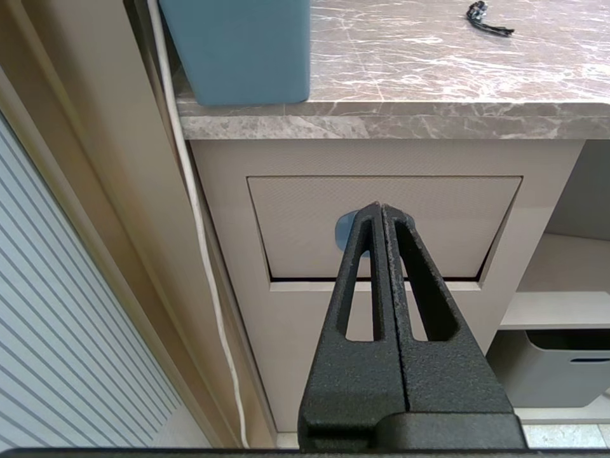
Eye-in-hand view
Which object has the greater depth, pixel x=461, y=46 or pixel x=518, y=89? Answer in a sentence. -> Of pixel x=461, y=46 and pixel x=518, y=89, the more distant from the viewpoint is pixel x=461, y=46.
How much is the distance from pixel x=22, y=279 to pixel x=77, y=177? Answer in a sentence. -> Pixel x=22, y=279 and pixel x=77, y=177 sit about 8.9 centimeters from each other.
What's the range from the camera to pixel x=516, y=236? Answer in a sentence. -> Pixel x=516, y=236 appears at a camera distance of 49.1 centimeters.
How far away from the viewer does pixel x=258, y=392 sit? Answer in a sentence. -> Relative to the camera, pixel x=258, y=392 sits at a depth of 78.9 centimeters.
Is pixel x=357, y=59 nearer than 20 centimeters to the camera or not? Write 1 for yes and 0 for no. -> 0
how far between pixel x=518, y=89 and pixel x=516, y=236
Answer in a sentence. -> The distance of pixel x=518, y=89 from pixel x=516, y=236 is about 21.1 centimeters.
